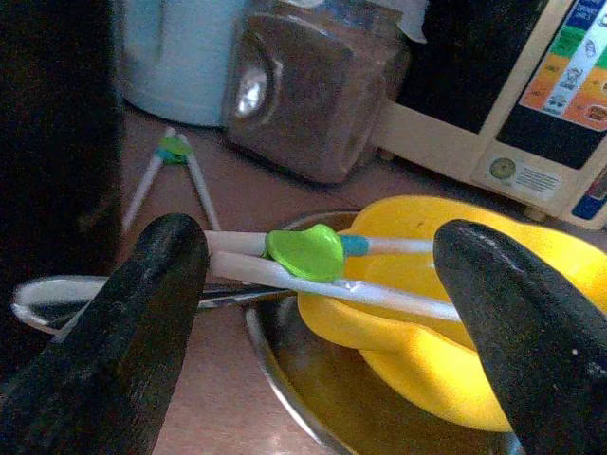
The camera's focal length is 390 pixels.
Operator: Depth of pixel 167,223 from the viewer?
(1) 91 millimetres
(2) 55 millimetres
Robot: 1
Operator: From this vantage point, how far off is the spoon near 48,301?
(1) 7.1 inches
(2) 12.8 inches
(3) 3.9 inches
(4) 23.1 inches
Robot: 3
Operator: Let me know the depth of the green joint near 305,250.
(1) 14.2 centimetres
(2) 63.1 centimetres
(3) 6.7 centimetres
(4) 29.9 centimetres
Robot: 1
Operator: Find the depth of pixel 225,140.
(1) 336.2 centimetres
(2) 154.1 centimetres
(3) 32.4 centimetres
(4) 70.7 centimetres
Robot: 3
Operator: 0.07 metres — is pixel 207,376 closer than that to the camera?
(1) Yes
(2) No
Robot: 2
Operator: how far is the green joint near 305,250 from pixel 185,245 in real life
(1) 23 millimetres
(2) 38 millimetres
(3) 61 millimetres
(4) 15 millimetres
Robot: 3
